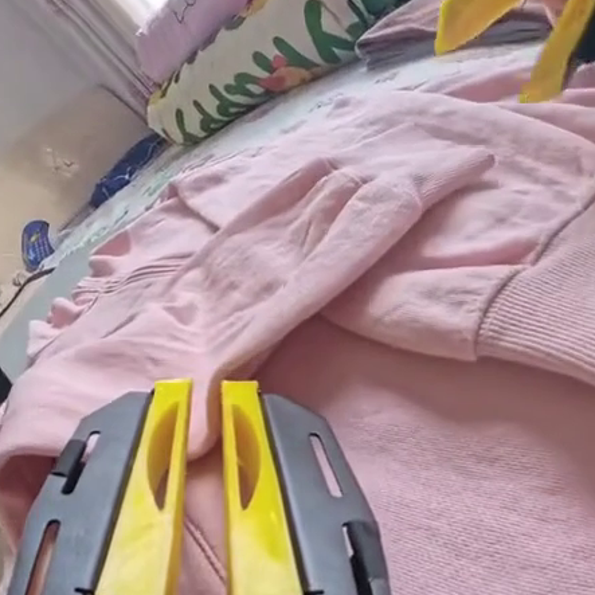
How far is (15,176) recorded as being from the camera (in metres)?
1.919

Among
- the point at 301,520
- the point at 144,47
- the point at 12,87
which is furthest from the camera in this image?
the point at 12,87

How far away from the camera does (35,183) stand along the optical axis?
6.559 feet

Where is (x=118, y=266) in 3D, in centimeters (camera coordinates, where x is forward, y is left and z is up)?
(54.6, 27.4, 5.6)

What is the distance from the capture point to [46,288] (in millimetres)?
1080

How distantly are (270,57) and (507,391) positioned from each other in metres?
1.178

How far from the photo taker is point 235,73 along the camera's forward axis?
1.136 m

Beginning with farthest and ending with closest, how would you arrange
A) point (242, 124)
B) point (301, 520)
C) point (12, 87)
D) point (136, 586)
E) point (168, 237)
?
point (12, 87) → point (242, 124) → point (168, 237) → point (301, 520) → point (136, 586)

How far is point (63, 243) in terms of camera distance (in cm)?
177.3

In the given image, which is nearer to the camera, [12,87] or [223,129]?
[223,129]

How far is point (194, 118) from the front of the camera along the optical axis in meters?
1.380

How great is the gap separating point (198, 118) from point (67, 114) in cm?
154.9

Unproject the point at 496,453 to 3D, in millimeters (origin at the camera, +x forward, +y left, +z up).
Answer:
(131, -81, -55)

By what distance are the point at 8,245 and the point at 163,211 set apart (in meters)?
1.950

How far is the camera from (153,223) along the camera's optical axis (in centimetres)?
58.3

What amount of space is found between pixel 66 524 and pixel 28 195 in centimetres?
259.9

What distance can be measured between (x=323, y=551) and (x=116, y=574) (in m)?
0.041

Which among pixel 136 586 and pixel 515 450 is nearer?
pixel 136 586

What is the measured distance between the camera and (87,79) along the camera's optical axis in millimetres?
2282

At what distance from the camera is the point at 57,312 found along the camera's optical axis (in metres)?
0.536

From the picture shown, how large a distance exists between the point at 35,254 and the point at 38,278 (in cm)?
57.5

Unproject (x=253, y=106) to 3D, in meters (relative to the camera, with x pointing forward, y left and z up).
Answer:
(1.268, 0.125, 0.678)

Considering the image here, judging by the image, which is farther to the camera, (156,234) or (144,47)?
(144,47)
